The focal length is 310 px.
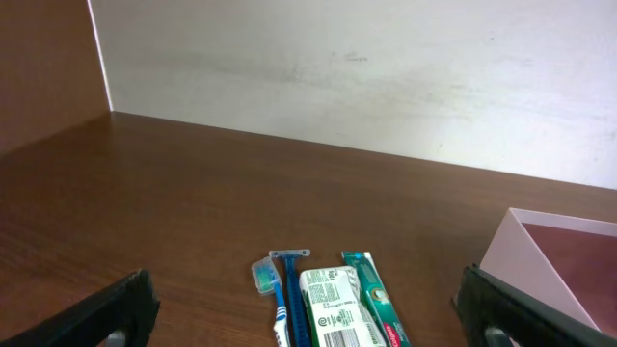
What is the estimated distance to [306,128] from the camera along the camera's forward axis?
2.089 ft

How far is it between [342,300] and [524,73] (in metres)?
0.499

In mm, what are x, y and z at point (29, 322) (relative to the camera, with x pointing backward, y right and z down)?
(-263, -236, 125)

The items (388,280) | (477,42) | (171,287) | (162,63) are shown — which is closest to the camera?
(171,287)

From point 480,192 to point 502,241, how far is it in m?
0.235

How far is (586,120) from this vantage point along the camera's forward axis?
532mm

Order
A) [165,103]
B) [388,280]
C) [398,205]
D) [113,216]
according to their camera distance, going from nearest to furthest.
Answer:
[388,280]
[113,216]
[398,205]
[165,103]

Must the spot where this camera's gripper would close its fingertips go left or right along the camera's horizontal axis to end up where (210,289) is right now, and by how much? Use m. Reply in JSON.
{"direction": "left", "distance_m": 0.095}

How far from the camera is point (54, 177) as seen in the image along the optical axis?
0.458 metres

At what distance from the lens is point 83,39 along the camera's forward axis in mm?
612

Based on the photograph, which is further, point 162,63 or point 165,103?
point 165,103

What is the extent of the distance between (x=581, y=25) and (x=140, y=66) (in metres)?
0.787

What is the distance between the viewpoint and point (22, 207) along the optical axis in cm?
39.4

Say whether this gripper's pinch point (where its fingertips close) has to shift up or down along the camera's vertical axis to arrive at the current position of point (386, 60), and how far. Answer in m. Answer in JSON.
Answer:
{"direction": "up", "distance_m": 0.235}

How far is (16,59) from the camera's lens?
0.501 meters

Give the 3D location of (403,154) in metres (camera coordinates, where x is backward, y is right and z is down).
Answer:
(-0.623, 0.190, -0.040)

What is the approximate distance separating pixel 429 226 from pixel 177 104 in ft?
1.816

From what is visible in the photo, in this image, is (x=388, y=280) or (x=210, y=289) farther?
(x=388, y=280)

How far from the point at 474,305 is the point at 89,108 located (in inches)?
30.61

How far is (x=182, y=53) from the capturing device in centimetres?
61.5

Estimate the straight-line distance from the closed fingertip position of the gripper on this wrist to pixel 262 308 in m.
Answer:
0.223

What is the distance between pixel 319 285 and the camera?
0.286 meters

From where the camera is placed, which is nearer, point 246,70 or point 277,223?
point 277,223

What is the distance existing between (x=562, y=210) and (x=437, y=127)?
23.7 centimetres

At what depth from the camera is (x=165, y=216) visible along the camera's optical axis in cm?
40.1

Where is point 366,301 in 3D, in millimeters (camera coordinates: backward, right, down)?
(-291, 55, 118)

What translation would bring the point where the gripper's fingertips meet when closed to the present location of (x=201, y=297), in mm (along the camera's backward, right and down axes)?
(-204, -101, 84)
